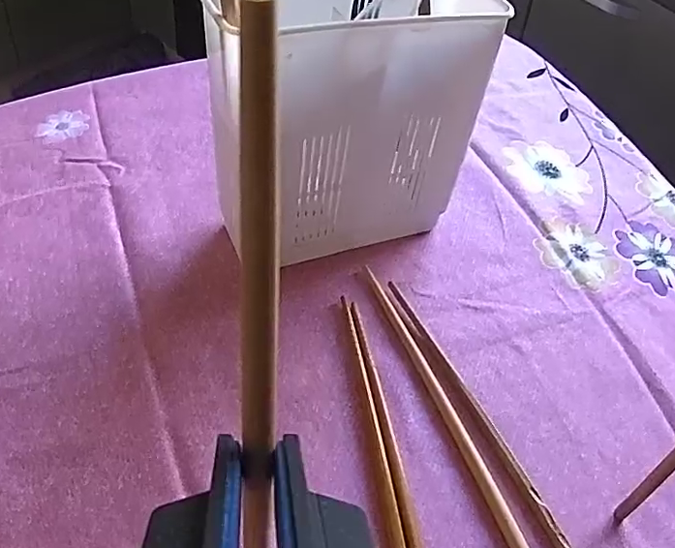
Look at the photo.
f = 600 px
Say which is nearer to the lens: point (170, 523) or point (199, 303).
Options: point (170, 523) | point (199, 303)
point (170, 523)
Say which is nearer to the lens: point (177, 362) or point (602, 324).
Options: point (177, 362) | point (602, 324)
point (177, 362)
Say which is nearer to the lens: point (592, 83) or point (612, 187).
Options: point (592, 83) | point (612, 187)
point (612, 187)
How far does point (485, 522) lie from the point of view of this shot?
Options: 13.1 centimeters | 6.5 centimeters | 3.3 centimeters | 26.2 centimeters
26.2 centimeters
